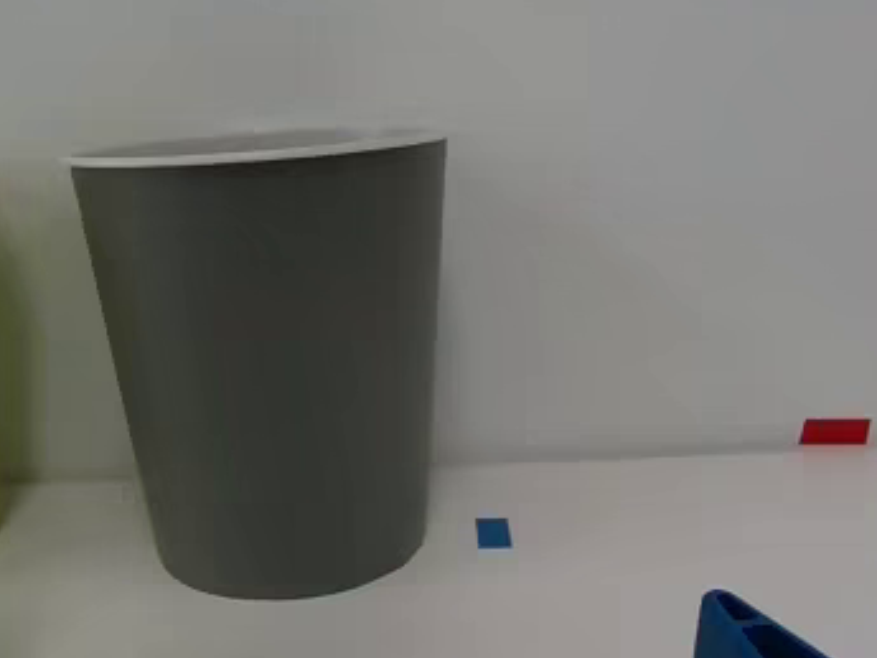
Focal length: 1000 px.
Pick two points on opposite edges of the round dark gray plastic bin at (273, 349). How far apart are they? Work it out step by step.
True span ≈ 16.5 cm
Opposite edges: (115, 364), (433, 364)
Apparent span = 433 - 115 = 318 px
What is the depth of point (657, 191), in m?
0.622
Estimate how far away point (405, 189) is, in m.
0.464
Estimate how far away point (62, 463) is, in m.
0.691
